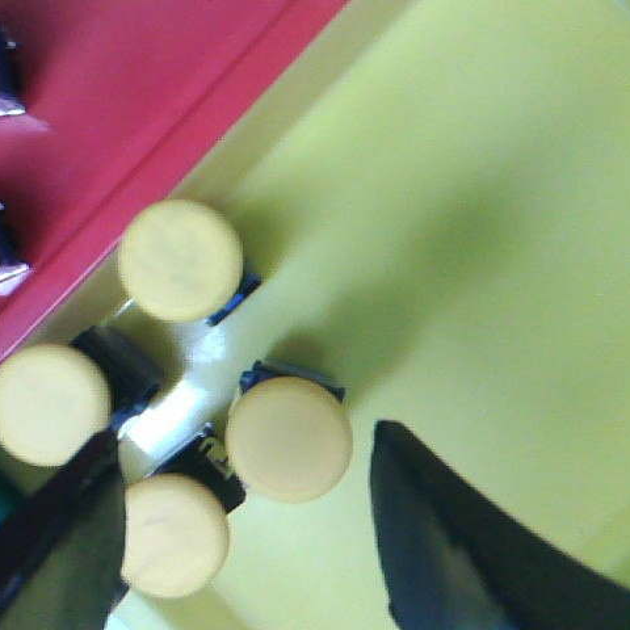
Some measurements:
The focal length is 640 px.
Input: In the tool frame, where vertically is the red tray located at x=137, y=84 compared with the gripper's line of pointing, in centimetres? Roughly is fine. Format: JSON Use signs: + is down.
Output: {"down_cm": -6}
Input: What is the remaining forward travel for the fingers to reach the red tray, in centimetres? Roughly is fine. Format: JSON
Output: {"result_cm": 19}
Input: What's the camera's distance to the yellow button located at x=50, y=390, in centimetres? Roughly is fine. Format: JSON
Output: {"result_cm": 20}
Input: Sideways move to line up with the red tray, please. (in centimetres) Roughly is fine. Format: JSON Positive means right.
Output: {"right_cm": -5}
